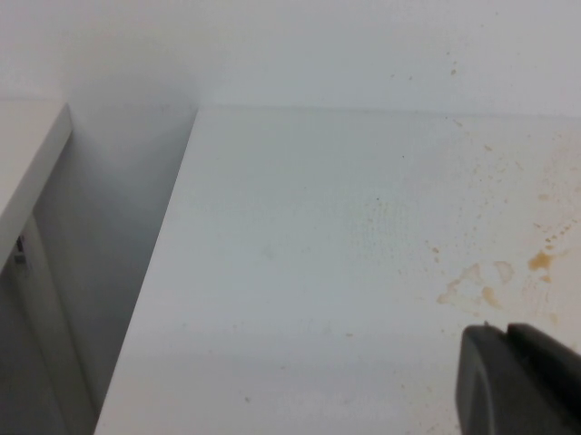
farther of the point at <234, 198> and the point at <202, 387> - the point at <234, 198>
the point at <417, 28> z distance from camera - 55 centimeters
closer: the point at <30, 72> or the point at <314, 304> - the point at <314, 304>
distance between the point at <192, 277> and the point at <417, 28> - 34 centimeters
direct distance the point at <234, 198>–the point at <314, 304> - 14 centimeters
